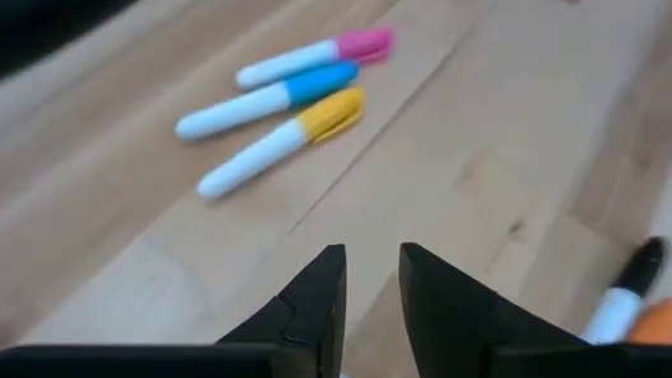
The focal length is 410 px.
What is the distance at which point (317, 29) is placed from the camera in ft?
0.726

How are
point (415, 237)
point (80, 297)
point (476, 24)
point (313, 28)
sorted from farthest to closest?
1. point (476, 24)
2. point (313, 28)
3. point (415, 237)
4. point (80, 297)

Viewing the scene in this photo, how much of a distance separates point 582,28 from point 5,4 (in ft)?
1.061

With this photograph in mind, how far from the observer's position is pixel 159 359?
0.035m

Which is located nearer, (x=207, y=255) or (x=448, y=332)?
(x=448, y=332)

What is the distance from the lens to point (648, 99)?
0.242m

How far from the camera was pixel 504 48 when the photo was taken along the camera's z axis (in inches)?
9.47

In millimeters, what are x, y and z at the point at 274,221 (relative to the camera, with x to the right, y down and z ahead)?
(-25, 13, 167)

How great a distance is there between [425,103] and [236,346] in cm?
19.1

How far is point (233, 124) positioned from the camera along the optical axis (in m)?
0.181

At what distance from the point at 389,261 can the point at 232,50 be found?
12.9 centimetres

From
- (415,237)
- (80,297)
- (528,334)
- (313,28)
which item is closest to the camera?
(528,334)

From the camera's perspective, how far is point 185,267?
153 millimetres

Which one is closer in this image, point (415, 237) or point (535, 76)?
point (415, 237)

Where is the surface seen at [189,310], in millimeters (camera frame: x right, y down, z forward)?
(-52, 43, 146)

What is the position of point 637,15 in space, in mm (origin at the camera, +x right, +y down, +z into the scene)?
(208, -119, 280)

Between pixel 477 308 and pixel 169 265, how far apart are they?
0.392ft

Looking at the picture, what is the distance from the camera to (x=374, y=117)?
7.90 inches

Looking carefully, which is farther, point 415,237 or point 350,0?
point 350,0

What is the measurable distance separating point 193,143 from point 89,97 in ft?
0.166

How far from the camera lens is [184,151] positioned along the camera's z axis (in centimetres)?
17.5

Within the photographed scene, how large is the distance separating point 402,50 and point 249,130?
9.9 centimetres

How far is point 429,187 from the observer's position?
0.614 ft
